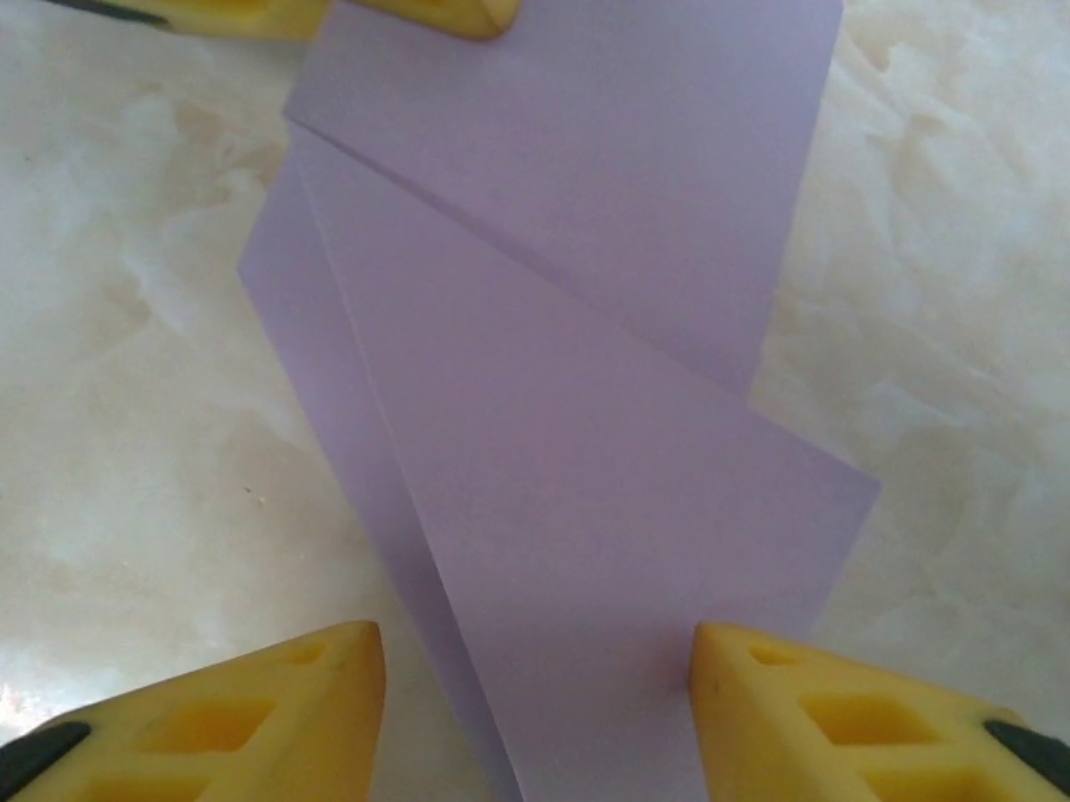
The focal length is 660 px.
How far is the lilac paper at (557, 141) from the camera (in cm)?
13.3
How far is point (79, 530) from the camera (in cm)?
11.0
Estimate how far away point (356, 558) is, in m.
0.12
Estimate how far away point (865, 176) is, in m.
0.14
